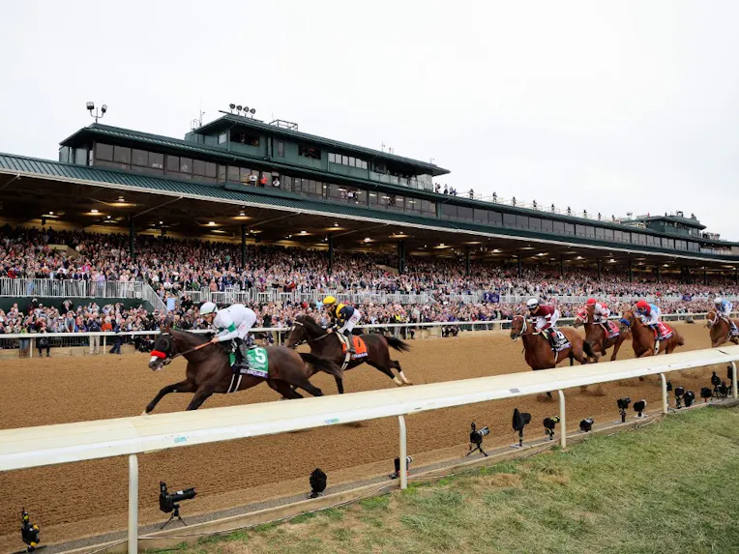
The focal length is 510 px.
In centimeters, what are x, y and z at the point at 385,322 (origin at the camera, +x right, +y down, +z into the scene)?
(64, 182, 2069)

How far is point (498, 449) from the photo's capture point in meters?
5.98

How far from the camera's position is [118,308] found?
15.7m

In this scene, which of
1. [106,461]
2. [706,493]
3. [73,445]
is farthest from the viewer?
[106,461]

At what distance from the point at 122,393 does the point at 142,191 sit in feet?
39.2

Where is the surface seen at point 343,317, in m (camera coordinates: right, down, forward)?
(-0.48, 0.76, 9.60)

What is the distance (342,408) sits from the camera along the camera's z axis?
4.56 m

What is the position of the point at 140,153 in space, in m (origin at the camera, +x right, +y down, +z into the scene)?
(-11.24, -6.09, 25.36)

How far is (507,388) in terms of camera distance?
18.3ft

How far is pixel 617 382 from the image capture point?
36.3 ft

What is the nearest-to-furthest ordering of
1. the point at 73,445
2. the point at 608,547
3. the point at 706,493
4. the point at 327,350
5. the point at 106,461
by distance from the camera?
the point at 73,445 → the point at 608,547 → the point at 706,493 → the point at 106,461 → the point at 327,350

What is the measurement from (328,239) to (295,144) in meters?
7.04

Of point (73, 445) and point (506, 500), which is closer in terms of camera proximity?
point (73, 445)

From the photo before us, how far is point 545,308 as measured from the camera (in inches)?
389

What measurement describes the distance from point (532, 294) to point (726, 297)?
20.2m

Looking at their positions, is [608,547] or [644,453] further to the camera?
[644,453]

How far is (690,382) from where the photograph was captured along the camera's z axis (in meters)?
11.1

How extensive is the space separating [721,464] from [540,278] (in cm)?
3710

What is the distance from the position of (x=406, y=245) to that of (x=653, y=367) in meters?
28.4

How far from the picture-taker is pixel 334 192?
3291 centimetres

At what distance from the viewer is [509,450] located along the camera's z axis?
581cm

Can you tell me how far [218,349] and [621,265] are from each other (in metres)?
52.9

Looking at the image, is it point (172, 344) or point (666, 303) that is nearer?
point (172, 344)
